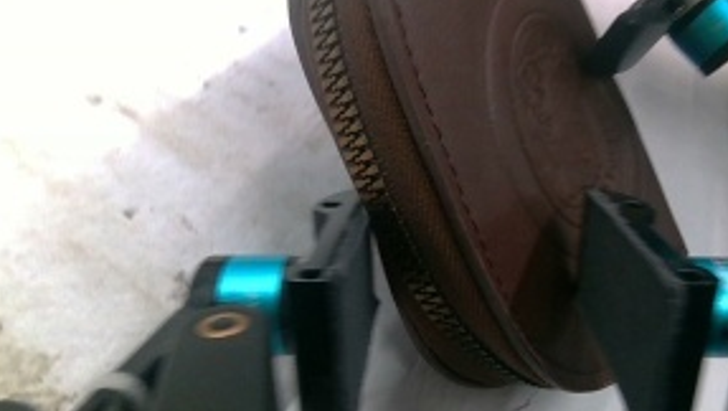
distant one of the spot at <95, 343>, the spot at <650, 323> ... the spot at <95, 343>
measured depth of the spot at <429, 323> ... 9 cm
spatial distance the spot at <610, 242> to the spot at <442, 8> ... 5 cm
estimated depth of the spot at <422, 117> ... 9 cm
